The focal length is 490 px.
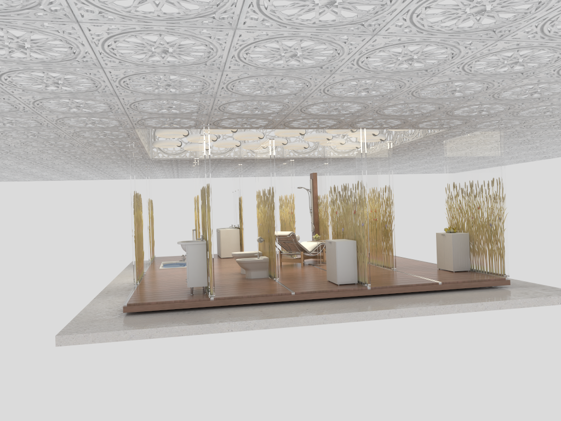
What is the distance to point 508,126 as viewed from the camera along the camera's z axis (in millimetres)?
9617

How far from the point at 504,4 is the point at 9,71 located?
15.4ft

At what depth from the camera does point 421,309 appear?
6915mm

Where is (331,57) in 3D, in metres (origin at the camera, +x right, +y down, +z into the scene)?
(0.51, -1.54, 4.89)

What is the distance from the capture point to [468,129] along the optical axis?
9870 mm

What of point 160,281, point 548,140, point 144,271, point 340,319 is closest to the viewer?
point 340,319

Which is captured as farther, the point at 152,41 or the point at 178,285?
the point at 178,285

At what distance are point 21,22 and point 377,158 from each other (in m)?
7.72

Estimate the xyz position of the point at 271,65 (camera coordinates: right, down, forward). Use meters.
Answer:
(-0.09, -1.52, 5.10)

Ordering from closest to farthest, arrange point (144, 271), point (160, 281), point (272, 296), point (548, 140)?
point (272, 296), point (160, 281), point (144, 271), point (548, 140)

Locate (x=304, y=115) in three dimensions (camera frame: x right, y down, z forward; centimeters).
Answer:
(39, -153, 787)

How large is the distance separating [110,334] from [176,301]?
1.28 m

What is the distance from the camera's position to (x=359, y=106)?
725 cm

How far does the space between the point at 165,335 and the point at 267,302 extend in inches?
69.1

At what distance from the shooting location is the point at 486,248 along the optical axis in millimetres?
8761

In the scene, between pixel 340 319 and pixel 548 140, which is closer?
pixel 340 319

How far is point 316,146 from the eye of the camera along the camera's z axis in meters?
14.3

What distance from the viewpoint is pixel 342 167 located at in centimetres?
875

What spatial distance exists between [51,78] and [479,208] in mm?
7275

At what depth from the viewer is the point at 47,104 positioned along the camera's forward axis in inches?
258

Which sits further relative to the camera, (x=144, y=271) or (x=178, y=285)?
(x=144, y=271)

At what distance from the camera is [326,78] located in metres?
5.64

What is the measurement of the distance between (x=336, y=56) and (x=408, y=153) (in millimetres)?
9496
